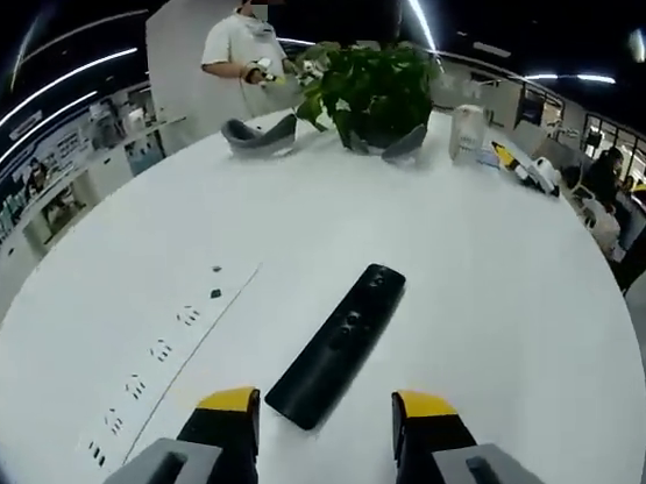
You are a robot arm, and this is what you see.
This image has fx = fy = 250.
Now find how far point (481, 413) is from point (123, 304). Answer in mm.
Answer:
352mm
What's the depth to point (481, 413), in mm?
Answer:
114mm
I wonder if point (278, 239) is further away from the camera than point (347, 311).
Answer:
yes
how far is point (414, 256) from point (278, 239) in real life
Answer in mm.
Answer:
149mm
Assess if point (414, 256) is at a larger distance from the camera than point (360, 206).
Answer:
no
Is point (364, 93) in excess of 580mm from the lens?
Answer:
no
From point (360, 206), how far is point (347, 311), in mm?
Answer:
176mm
